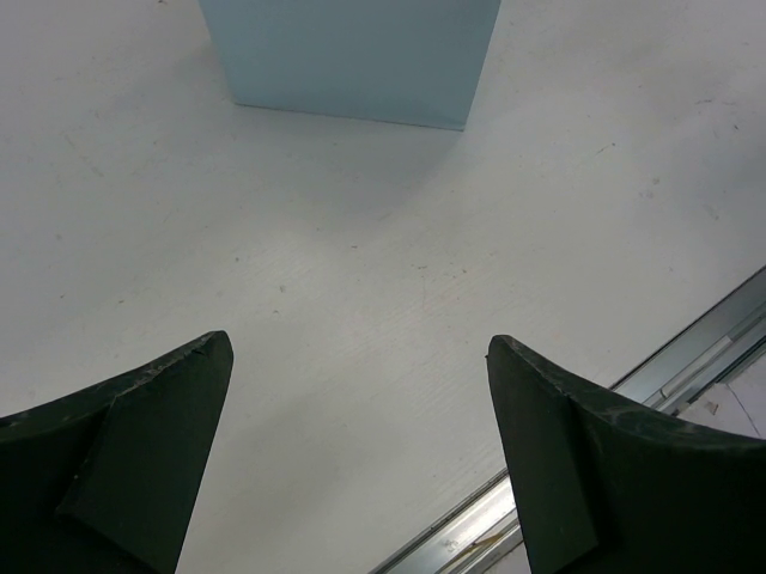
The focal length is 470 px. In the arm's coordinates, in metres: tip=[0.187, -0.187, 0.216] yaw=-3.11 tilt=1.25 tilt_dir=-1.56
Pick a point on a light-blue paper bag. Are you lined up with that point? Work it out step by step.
Light-blue paper bag: pixel (387, 60)
Spot straight below the gripper: (356, 413)
Error right in the picture ≈ 0.019 m
Error up in the picture ≈ 0.249 m
Picture right, in the arm's axes = (cos(yaw), sin(yaw)) = (cos(-3.11), sin(-3.11)) = (-1.000, -0.032)
Picture up, in the arm's axes = (-sin(yaw), cos(yaw)) = (0.032, -1.000)
Move = error right × picture right + error up × picture up = 0.019 × (-1.000, -0.032) + 0.249 × (0.032, -1.000) = (-0.011, -0.250) m
Goal = tip + move = (0.187, -0.187) + (-0.011, -0.250) = (0.176, -0.437) m
Distance to move = √((-0.011)² + (-0.250)²) = 0.250 m
Lined up (within 0.02 m)? 0.250 ≥ 0.02, so no
